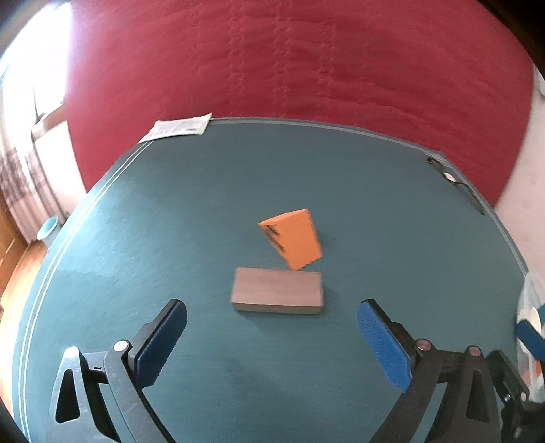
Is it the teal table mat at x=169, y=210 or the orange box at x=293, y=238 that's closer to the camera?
The orange box.
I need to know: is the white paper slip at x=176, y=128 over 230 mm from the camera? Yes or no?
Yes.
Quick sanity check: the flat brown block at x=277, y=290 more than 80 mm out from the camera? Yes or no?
Yes.
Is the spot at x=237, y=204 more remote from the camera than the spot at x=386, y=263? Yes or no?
Yes.
